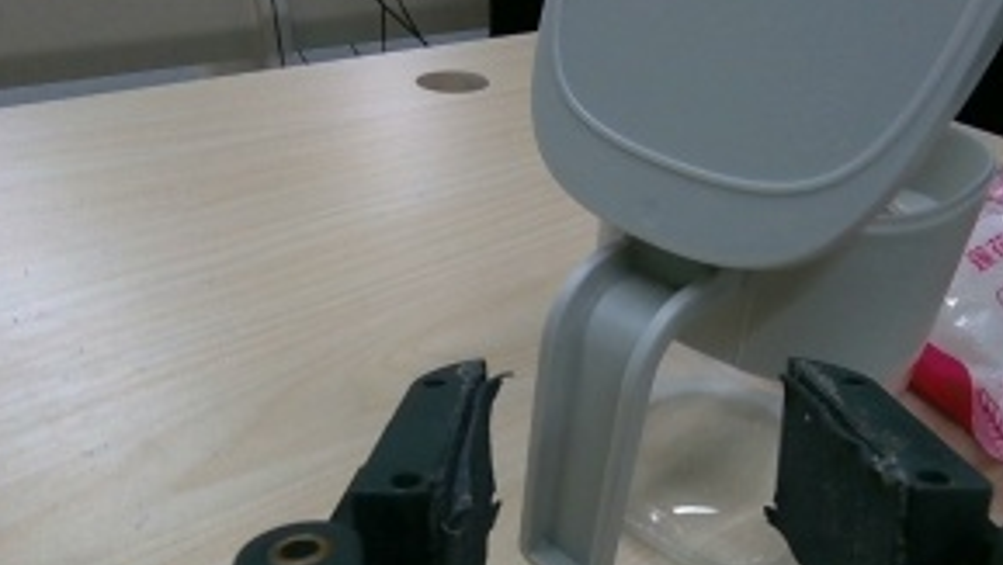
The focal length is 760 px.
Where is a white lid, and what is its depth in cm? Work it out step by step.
Location: (754, 74)
Opposite edges: (536, 107), (956, 107)
Size in the image = 956 − 536 = 420 px
Actual size ≈ 6.5 cm
Depth = focal length × actual size / size in the image = 760 × 6.5 / 420 = 11.8 cm
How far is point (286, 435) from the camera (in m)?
0.226
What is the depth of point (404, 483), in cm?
7.8
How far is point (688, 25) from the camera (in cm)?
11.1
